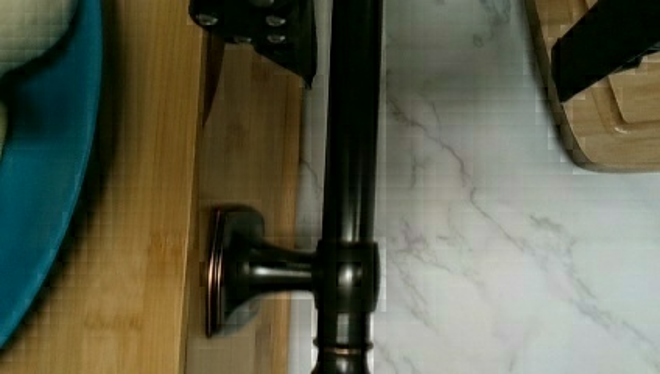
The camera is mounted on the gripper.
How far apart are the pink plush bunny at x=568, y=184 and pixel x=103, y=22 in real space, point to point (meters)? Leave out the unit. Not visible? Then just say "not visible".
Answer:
not visible
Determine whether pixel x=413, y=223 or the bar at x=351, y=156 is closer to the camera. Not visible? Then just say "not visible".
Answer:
bar at x=351, y=156
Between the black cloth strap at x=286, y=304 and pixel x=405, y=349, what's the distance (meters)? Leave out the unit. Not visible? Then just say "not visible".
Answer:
not visible
